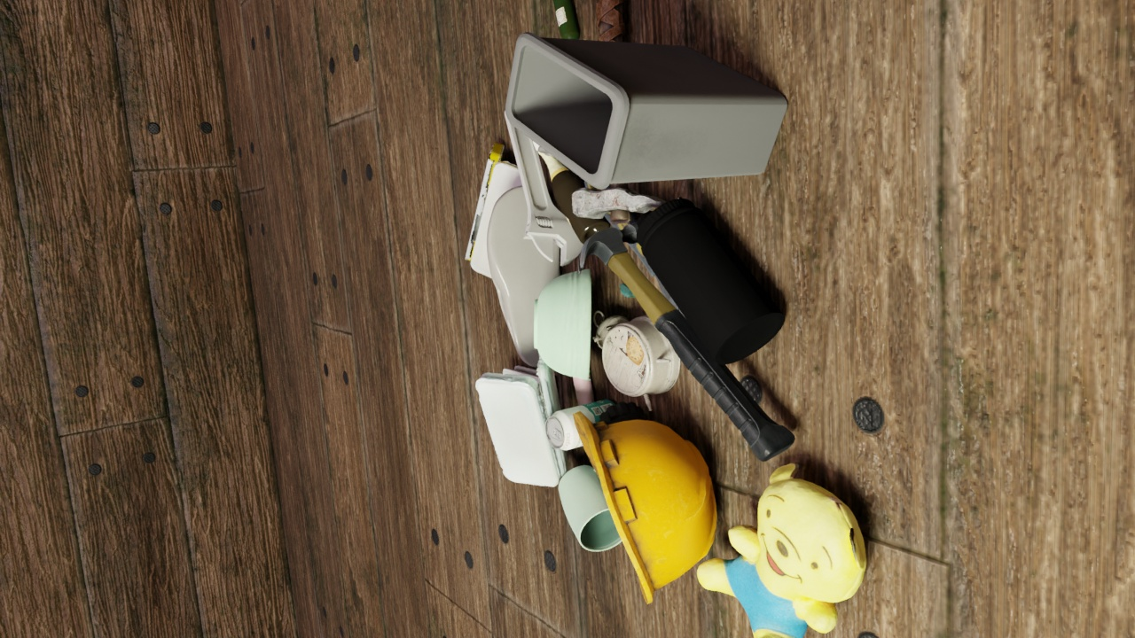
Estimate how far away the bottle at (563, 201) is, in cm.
112.8
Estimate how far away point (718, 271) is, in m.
0.86
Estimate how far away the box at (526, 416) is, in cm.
119.2
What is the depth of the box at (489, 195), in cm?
130.5
